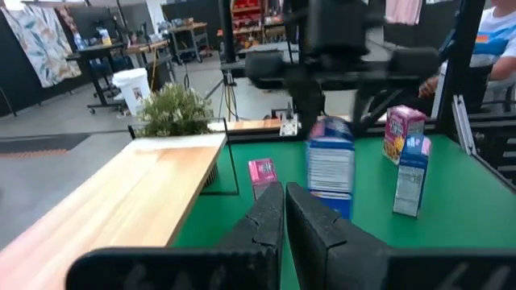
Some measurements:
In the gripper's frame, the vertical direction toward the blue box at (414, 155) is down.
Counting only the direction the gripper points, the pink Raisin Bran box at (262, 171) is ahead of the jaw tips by 280 millimetres.
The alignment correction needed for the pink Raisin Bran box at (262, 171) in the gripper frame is 8 millimetres to the left and 123 millimetres down.
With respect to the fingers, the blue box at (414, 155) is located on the right.
